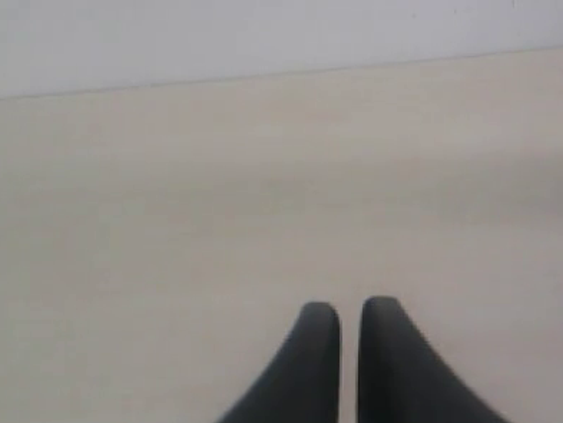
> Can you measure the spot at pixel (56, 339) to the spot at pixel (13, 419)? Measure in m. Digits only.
0.055
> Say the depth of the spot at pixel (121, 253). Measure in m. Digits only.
0.475
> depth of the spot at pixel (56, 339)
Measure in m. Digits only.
0.414
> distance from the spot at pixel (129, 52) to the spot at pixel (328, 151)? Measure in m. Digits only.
0.249
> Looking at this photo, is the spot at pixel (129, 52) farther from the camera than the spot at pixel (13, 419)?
yes
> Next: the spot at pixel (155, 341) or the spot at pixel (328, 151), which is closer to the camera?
spot at pixel (155, 341)
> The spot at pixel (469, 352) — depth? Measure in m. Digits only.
0.351
